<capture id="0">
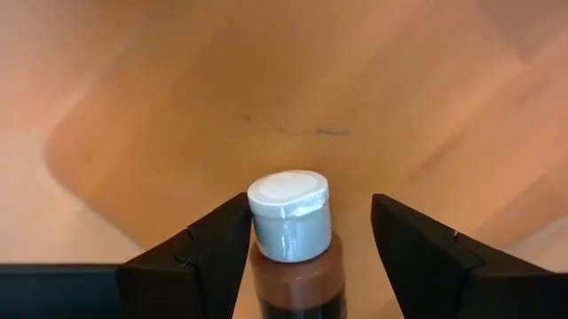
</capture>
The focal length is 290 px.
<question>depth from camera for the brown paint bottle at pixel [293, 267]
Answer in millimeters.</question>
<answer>94 millimeters.</answer>
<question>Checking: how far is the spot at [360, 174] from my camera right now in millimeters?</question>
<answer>115 millimeters.</answer>
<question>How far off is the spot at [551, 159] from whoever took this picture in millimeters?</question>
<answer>117 millimeters.</answer>
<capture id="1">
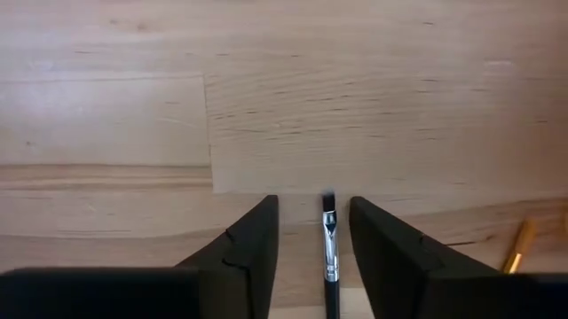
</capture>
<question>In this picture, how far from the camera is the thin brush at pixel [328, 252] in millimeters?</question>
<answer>119 millimeters.</answer>
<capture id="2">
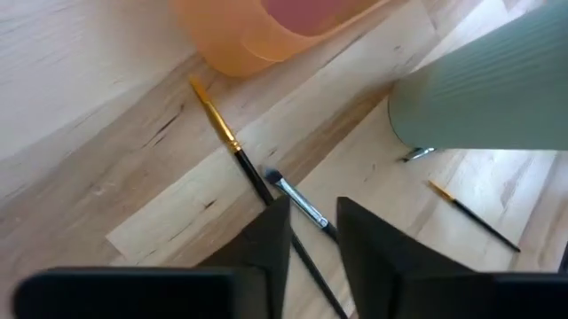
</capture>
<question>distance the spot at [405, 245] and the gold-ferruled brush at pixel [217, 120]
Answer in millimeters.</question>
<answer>111 millimeters.</answer>
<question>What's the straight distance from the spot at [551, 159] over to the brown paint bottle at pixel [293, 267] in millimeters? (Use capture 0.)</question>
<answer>115 millimeters.</answer>
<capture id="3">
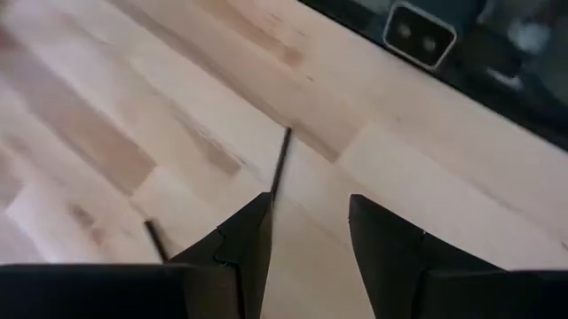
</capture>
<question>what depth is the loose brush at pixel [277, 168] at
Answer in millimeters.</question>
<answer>230 millimeters.</answer>
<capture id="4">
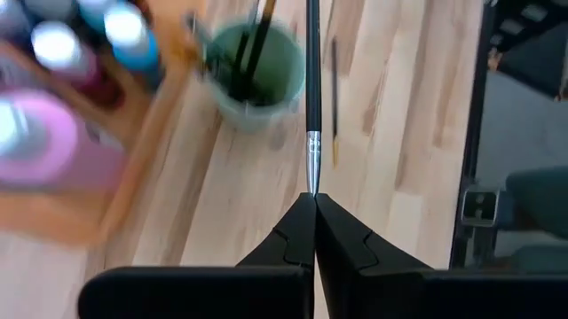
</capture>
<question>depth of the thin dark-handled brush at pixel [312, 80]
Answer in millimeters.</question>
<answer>120 millimeters.</answer>
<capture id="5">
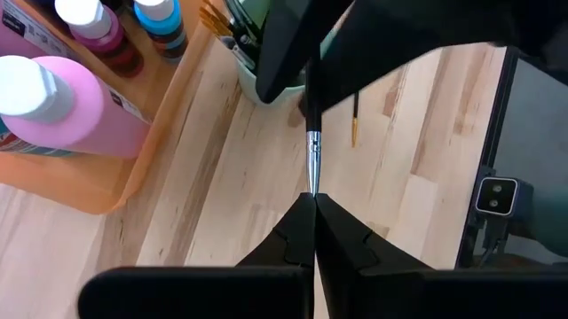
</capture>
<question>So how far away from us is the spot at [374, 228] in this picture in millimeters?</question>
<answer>343 millimeters.</answer>
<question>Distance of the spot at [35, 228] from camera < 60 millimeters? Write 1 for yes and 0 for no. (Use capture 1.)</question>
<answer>0</answer>
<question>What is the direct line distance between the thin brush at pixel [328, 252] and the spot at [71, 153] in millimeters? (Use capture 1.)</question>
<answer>106 millimeters.</answer>
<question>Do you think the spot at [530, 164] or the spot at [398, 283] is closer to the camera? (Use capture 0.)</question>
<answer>The spot at [398, 283].</answer>
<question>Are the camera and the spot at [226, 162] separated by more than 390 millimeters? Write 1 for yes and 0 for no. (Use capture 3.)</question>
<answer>0</answer>
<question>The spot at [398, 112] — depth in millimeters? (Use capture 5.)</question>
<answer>356 millimeters.</answer>
